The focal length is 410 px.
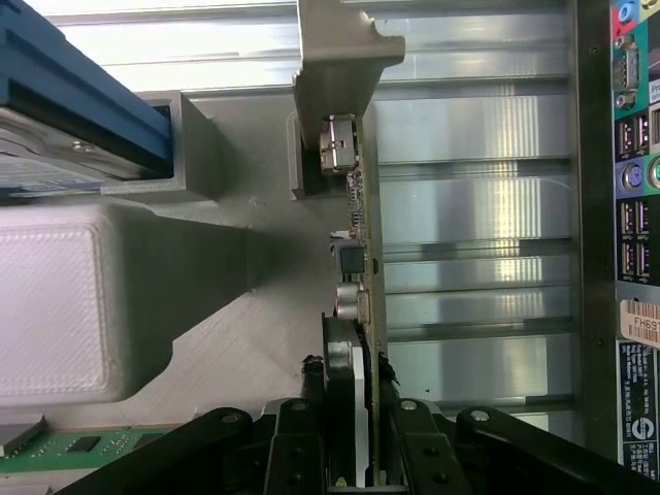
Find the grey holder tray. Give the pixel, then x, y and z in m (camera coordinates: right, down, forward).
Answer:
[192,153], at (-0.055, -0.040, 0.164)

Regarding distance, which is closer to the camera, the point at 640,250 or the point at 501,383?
the point at 640,250

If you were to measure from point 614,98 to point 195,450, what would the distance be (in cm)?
21.1

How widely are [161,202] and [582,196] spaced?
0.638ft

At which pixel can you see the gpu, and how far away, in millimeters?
(356, 258), 126 millimeters

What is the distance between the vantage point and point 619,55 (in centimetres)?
17.4

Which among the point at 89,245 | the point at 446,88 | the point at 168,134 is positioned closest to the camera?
the point at 89,245

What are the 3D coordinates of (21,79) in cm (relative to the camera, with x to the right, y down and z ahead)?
(-6.2, -3.5, 8.1)

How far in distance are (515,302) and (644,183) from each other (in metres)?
0.074

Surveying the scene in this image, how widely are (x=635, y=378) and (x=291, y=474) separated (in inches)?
7.32

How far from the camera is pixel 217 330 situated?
0.646 ft

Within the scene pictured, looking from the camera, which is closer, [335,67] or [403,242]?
[335,67]

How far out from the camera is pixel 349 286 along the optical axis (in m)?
0.134

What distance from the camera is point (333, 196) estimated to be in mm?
195

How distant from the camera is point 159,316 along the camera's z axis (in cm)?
6.8

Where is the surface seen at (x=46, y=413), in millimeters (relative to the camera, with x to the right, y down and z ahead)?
(-138, 79, 196)

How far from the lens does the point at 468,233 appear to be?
20.0 centimetres

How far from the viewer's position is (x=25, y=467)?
0.563 ft

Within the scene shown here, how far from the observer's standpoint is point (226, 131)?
19.4 cm
